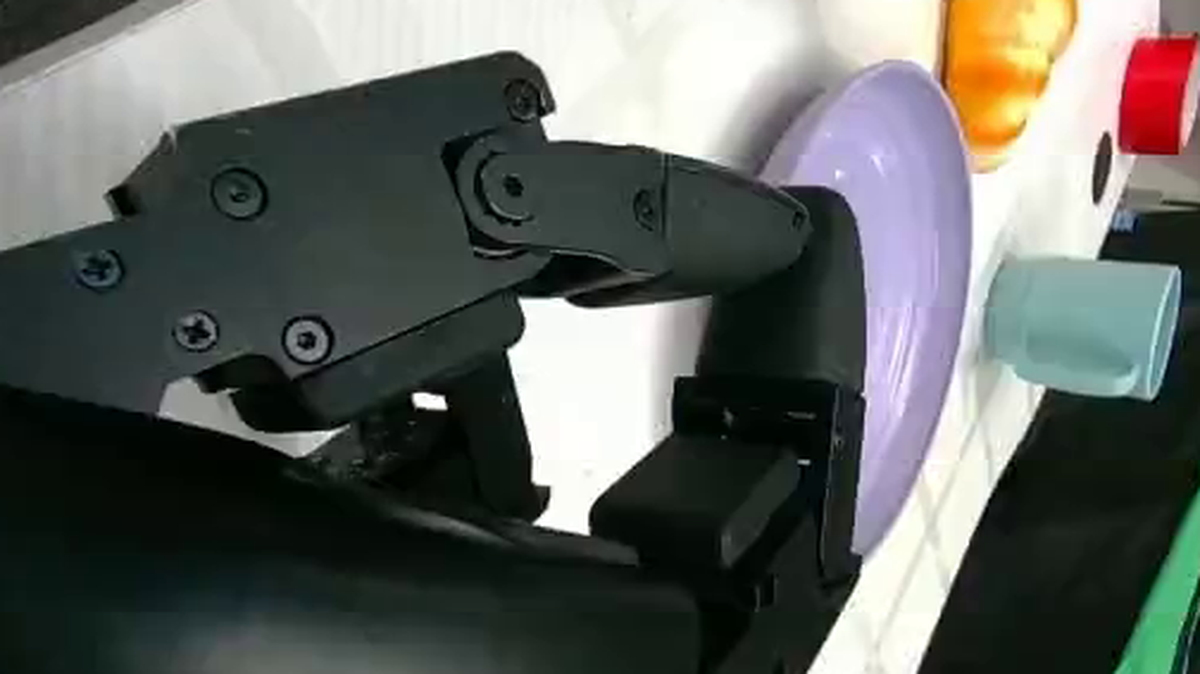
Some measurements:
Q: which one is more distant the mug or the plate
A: The mug
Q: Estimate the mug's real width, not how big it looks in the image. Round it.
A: About 0.10 m
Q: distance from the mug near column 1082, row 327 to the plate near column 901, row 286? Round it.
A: About 0.17 m
